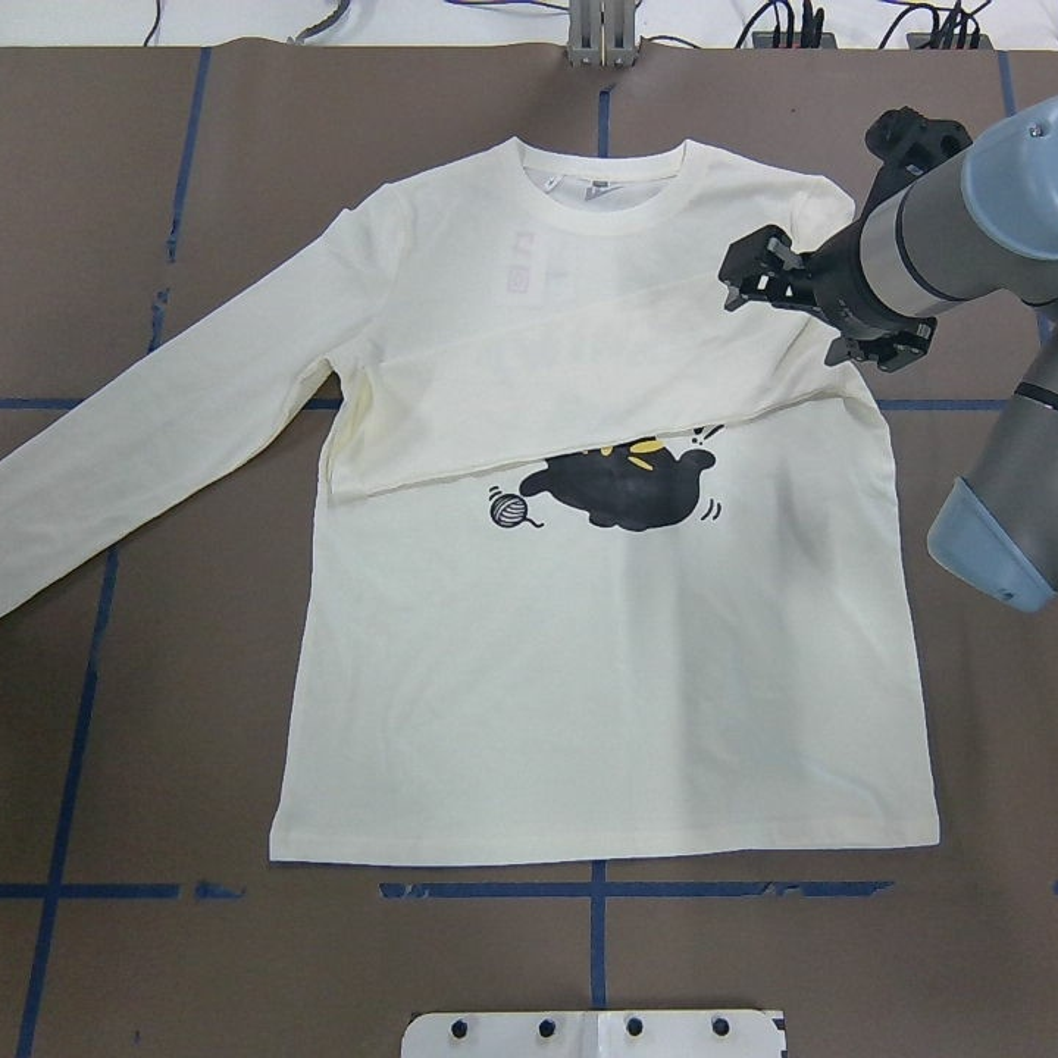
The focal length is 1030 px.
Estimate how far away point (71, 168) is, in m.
0.981
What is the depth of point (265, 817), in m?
0.770
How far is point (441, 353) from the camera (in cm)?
90.8
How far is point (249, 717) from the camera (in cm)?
79.9
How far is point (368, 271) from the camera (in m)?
0.932
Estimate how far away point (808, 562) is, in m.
0.847
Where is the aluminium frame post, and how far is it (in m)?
(603, 36), 0.995 m
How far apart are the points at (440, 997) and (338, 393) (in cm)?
49.3
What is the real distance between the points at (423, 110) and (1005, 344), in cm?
60.5
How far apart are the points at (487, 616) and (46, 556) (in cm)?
36.4
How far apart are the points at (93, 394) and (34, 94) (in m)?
0.360
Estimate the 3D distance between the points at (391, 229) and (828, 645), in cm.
54.7
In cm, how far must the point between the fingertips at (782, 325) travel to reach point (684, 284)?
17.9
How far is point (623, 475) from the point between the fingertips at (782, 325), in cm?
18.7
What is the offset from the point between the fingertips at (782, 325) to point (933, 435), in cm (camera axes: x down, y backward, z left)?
7.5, -10.4, -14.7
